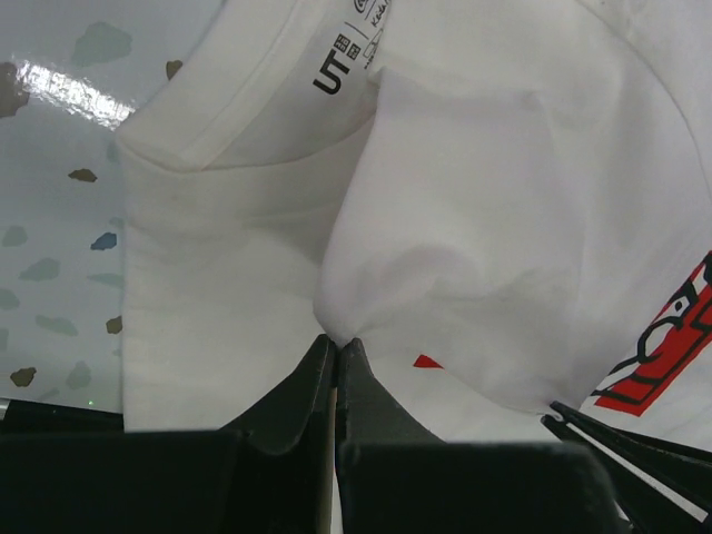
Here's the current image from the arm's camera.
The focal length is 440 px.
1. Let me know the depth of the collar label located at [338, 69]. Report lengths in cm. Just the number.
16.8
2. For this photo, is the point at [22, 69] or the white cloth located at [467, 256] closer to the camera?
point at [22, 69]
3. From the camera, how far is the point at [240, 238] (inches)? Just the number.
7.5
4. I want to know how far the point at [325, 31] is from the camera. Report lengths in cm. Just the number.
16.0
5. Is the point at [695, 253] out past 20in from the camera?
No.
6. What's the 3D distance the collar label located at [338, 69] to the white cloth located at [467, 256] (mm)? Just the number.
95
